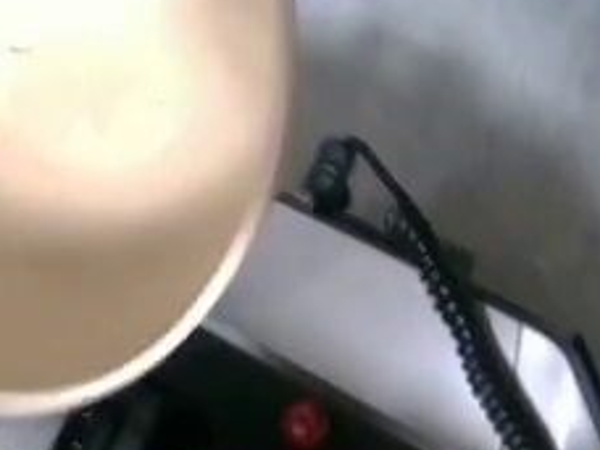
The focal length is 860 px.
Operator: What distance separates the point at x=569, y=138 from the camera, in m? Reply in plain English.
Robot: The distance from the camera to the point at x=569, y=138 is 0.710 m.
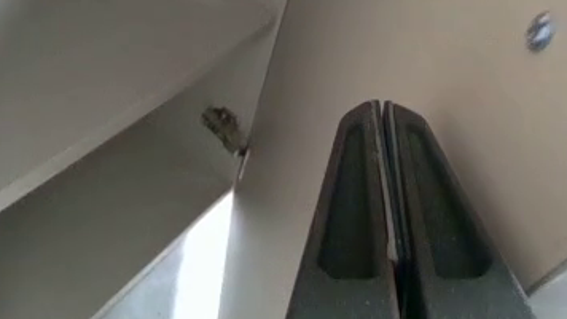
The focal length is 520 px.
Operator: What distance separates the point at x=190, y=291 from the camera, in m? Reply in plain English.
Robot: The distance from the camera to the point at x=190, y=291 is 0.757 m.
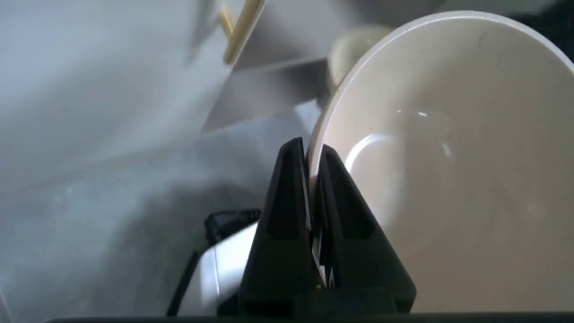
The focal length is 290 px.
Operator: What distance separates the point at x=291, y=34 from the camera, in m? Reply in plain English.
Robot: The distance from the camera to the point at x=291, y=34 is 0.482 m.
